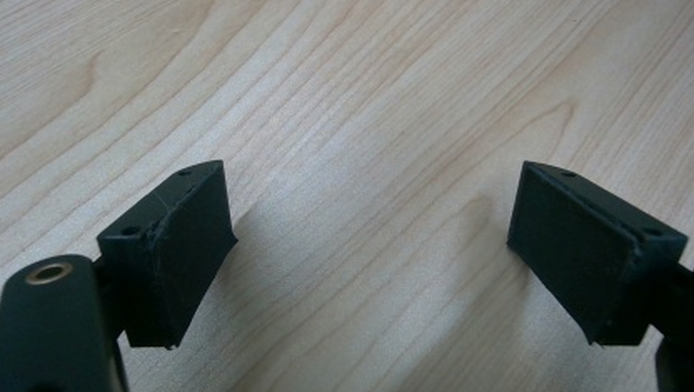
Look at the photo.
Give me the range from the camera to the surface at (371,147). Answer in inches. Somewhere near 4.6in.
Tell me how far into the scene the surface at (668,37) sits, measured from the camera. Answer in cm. Looks like 13.8cm.
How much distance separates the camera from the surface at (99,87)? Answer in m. Depth: 0.126m.
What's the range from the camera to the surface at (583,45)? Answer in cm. Looks like 13.6cm.
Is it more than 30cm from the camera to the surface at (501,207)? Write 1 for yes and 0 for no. 0
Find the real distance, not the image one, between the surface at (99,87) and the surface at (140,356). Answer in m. Best guess: 0.093m.
